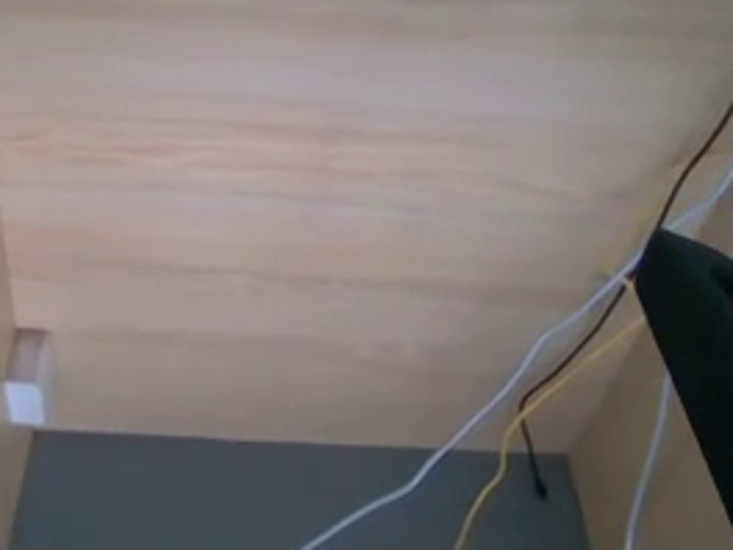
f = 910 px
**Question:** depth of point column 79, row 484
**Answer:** About 44.8 in

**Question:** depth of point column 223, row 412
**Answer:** About 46.9 in

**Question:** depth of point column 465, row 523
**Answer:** About 47.6 in

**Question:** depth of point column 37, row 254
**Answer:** About 38.0 in

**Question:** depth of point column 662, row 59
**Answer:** About 35.2 in

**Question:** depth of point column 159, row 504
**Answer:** About 45.0 in

